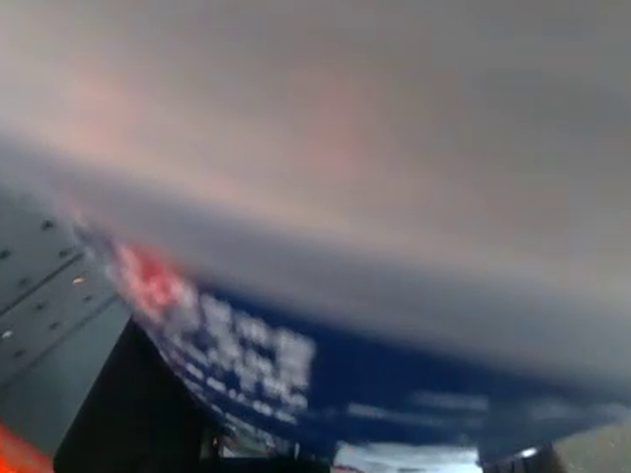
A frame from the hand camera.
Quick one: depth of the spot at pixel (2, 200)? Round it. 0.25 meters.
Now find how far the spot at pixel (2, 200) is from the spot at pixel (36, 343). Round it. 0.10 meters.
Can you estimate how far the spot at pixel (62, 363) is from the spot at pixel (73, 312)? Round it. 0.03 meters.
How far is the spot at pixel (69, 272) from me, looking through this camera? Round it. 0.31 meters.
